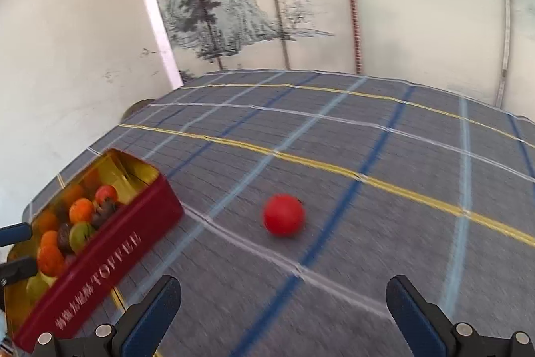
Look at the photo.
Not the length, the width: how wide is the red fruit at pixel (x=283, y=213) (cm)?
3.0

the depth at the green fruit at pixel (x=81, y=231) (cm)?
19.1

How far into the scene is the red fruit at pixel (x=283, y=213), counting from the camera (cm)?
17.8

